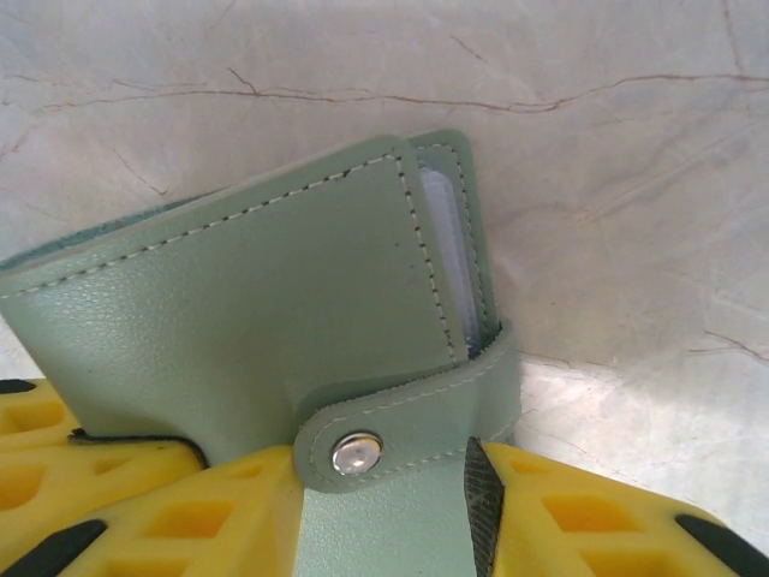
Does the end effector have to travel left to line up with the holder near (239, 325)? Return a boolean. True
Tell me how to nudge the arm so it's aiming right at the snap near (357, 453). Measure in millimetres. Roughly is fine. Reply in plain English. 5 mm to the left and 6 mm up in the tool frame.
Estimate the vertical offset, in the tool frame, from the end-effector axis to the holder near (239, 325). Measure in millimetres. Roughly is fine. Tell me briefly. Just 32 mm up.
What's the z-distance of the snap near (357, 453) from the camera? Measure in millimetres. Roughly is fine. Tell me briefly. I'd estimate 88 mm.
